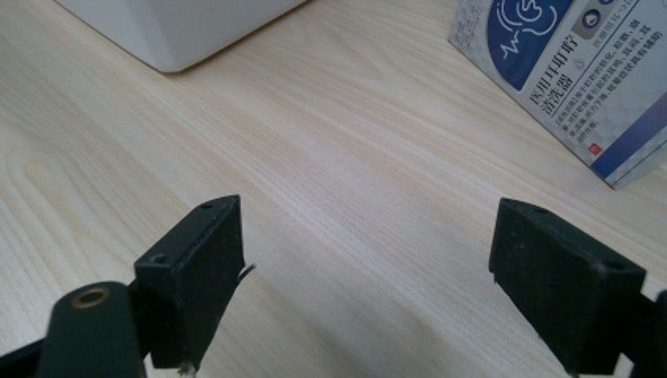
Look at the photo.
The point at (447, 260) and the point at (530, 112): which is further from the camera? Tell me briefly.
I'd go with the point at (530, 112).

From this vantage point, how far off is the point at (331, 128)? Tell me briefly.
It's roughly 18.2 centimetres from the lens.

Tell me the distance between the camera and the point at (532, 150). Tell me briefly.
Somewhere near 17.6 centimetres.

